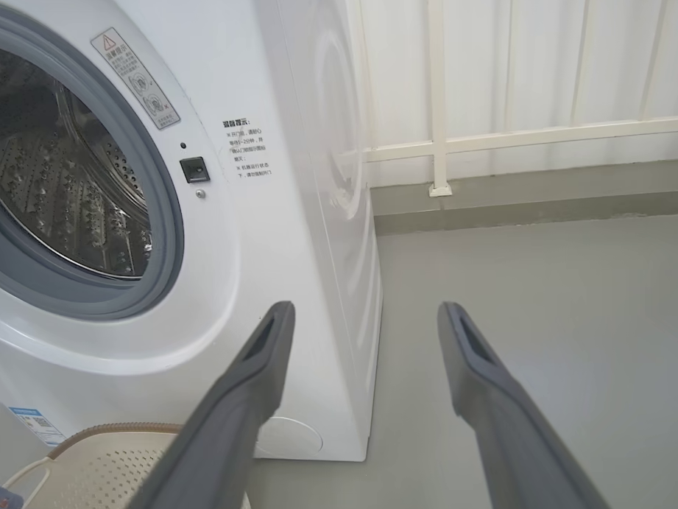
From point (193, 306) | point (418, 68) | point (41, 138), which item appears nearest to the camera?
point (193, 306)

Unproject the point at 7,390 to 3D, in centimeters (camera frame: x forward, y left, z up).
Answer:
(54.3, 49.4, -20.3)

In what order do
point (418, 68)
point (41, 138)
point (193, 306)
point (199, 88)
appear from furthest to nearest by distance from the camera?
point (418, 68), point (41, 138), point (193, 306), point (199, 88)

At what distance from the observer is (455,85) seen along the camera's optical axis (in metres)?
0.981

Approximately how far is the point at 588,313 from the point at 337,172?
1.916 feet

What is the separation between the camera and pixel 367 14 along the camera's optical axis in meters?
0.917

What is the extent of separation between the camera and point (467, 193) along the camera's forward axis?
1083 mm

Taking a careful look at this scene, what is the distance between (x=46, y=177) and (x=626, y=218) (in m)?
1.258

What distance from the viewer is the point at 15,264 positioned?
0.449 meters

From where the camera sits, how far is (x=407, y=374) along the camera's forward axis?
0.638 metres

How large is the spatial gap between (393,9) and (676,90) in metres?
0.778

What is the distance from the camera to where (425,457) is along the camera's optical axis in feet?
1.673

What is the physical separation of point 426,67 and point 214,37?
857 millimetres

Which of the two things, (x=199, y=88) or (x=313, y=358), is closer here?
(x=199, y=88)

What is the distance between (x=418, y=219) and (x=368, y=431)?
0.646 metres

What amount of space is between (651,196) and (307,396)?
1029 mm

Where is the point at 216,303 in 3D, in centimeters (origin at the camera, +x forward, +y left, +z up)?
(39.2, 12.9, -5.2)

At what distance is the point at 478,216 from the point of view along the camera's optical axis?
100.5 cm

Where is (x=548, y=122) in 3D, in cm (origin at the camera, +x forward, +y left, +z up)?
(99.4, -58.9, 37.1)

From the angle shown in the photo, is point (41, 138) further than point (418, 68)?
No

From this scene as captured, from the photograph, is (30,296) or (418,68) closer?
(30,296)

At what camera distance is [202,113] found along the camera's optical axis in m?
0.274

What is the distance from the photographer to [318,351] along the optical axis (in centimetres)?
39.1
